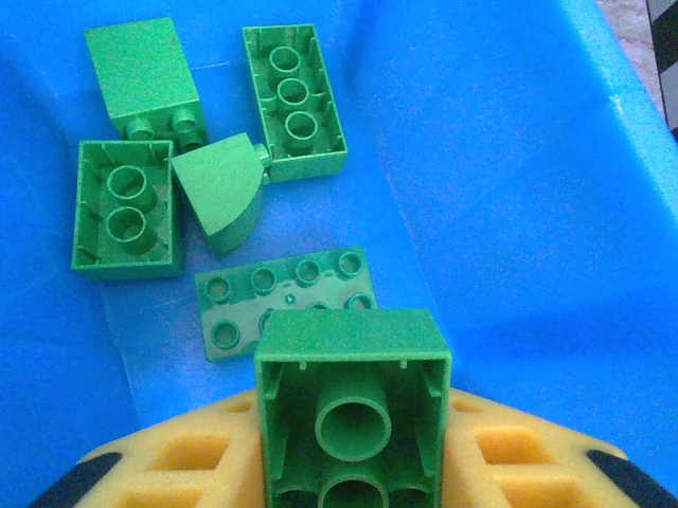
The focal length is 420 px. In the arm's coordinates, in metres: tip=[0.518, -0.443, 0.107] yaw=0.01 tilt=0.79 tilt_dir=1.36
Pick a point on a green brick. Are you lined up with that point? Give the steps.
Green brick: pixel (354, 397)
Going straight down, the gripper lands at: (350, 410)
Gap right in the image ≈ -0.005 m
Gap up in the image ≈ 0.003 m
Image right, in the arm's axes = (cos(yaw), sin(yaw)) = (cos(0.01), sin(0.01)) = (1.000, 0.010)
Image up, in the arm's axes = (-sin(yaw), cos(yaw)) = (-0.010, 1.000)
Move = gap right · image right + gap up · image up = -0.005 · (1.000, 0.010) + 0.003 · (-0.010, 1.000) = (-0.005, 0.003) m
Goal = tip + move = (0.518, -0.443) + (-0.005, 0.003) = (0.513, -0.440) m
Distance to move = √((-0.005)² + 0.003²) = 0.006 m
Lined up (within 0.02 m)? 0.006 < 0.02, so yes
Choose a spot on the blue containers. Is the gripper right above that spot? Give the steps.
Blue containers: pixel (509, 159)
Going straight down, the gripper lands at: (350, 410)
Gap right in the image ≈ 0.045 m
Gap up in the image ≈ 0.066 m
Image right, in the arm's axes = (cos(yaw), sin(yaw)) = (cos(0.01), sin(0.01)) = (1.000, 0.010)
Image up, in the arm's axes = (-sin(yaw), cos(yaw)) = (-0.010, 1.000)
Move = gap right · image right + gap up · image up = 0.045 · (1.000, 0.010) + 0.066 · (-0.010, 1.000) = (0.044, 0.066) m
Goal = tip + move = (0.518, -0.443) + (0.044, 0.066) = (0.562, -0.377) m
Distance to move = √(0.044² + 0.066²) = 0.079 m
Lined up (within 0.02 m)? 0.079 ≥ 0.02, so no
